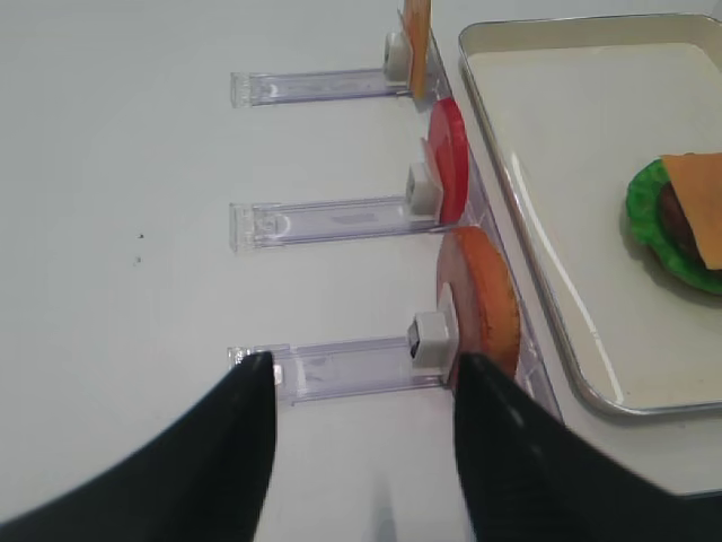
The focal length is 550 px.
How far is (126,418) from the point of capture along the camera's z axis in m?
0.32

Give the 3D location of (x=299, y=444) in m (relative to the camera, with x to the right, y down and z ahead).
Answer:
(-0.035, 0.110, 0.308)

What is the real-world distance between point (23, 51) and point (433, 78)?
0.37m

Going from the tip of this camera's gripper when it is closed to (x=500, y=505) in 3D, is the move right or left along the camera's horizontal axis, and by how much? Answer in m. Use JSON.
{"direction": "right", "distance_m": 0.021}

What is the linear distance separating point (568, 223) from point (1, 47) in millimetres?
519

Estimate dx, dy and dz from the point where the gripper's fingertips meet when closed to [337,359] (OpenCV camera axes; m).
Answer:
(-0.016, 0.041, 0.216)

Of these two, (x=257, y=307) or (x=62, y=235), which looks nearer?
(x=257, y=307)

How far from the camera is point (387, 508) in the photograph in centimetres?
29.0

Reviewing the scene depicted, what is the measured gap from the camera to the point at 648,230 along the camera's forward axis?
1.217 ft

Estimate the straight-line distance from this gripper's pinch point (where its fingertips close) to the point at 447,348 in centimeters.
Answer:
18.7

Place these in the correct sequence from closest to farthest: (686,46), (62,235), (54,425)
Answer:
(54,425), (62,235), (686,46)

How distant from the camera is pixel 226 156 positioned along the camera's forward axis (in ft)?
1.43

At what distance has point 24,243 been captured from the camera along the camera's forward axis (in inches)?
15.06

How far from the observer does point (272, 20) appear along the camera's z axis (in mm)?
540

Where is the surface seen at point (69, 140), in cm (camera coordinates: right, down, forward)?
(-23.1, -8.4, 44.1)

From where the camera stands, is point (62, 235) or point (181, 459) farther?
point (62, 235)

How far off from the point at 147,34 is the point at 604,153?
42.2 centimetres

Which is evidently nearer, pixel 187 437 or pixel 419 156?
pixel 187 437

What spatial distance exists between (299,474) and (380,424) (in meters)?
0.05

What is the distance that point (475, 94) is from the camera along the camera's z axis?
469 mm

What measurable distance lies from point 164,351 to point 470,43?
37.8 cm

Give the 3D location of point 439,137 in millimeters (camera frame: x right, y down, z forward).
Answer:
(52, -73, 368)

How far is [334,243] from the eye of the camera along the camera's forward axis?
0.39m

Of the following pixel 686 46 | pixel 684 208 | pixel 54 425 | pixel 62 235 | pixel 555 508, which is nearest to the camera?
pixel 555 508

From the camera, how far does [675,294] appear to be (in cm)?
36.7

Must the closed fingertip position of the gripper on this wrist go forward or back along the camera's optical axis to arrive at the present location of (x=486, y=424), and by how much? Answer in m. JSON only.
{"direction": "back", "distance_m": 0.026}

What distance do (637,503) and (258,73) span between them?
1.585 feet
